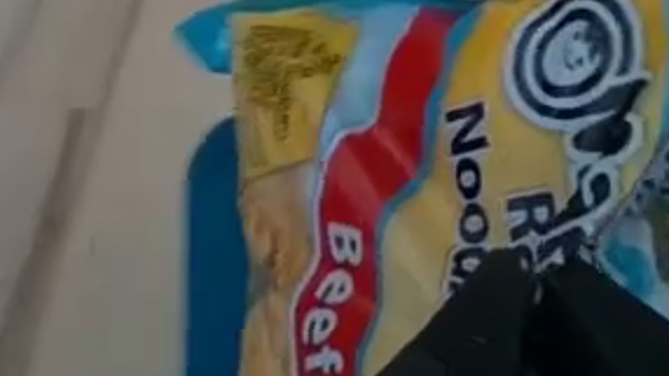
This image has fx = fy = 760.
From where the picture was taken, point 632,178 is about 0.105 meters away.
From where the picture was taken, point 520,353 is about 0.075 meters away.
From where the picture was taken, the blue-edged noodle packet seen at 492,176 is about 0.117 meters away.
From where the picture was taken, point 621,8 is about 0.112 meters away.
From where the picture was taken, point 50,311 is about 0.243 meters away.
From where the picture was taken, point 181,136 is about 0.254 meters away.
